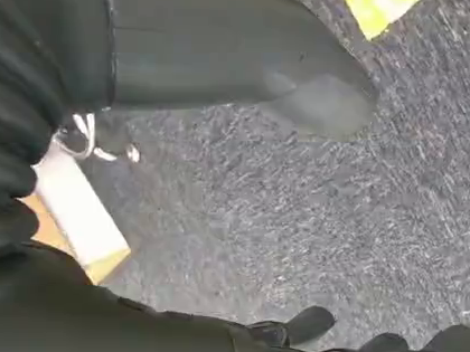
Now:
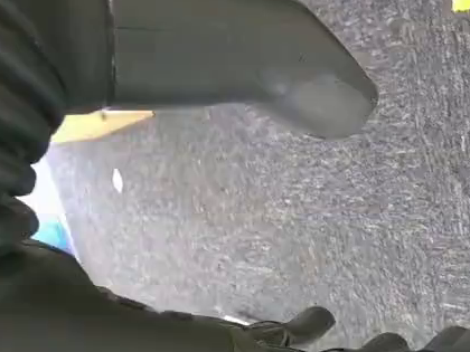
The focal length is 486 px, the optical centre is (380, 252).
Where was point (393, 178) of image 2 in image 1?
[370, 212]
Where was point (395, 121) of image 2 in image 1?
[353, 159]
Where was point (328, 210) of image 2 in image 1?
[321, 270]
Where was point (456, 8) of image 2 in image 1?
[369, 37]
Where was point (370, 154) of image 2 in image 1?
[342, 199]
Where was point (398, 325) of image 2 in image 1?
out of view
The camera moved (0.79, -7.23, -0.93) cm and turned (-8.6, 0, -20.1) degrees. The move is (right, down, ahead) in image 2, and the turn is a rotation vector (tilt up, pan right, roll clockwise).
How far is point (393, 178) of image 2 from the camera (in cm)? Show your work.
Match in image 1: (370, 212)
Lens distortion: small
Without the rotation = (370, 212) rotated by (8.6, 0, 20.1) degrees = (397, 138)
Shift in y = 138 - 178 = -40 px
Pixels from centre = 138 - 252 = -114 px
Depth = (focal length · move down - pixels from centre · move ahead) / shift = (486 · (-7.23) - (-114) · (-0.93)) / (-40) = (-3513.78 - 106.02) / (-40) = -3619.8 / (-40) = 90.5 cm
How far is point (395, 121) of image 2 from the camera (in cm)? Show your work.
Match in image 1: (353, 159)
Lens distortion: small
Without the rotation = (353, 159) rotated by (8.6, 0, 20.1) degrees = (400, 78)
Shift in y = 78 - 121 = -43 px
Pixels from centre = 78 - 252 = -174 px
Depth = (focal length · move down - pixels from centre · move ahead) / shift = (486 · (-7.23) - (-174) · (-0.93)) / (-43) = (-3513.78 - 161.82) / (-43) = -3675.6 / (-43) = 85.5 cm
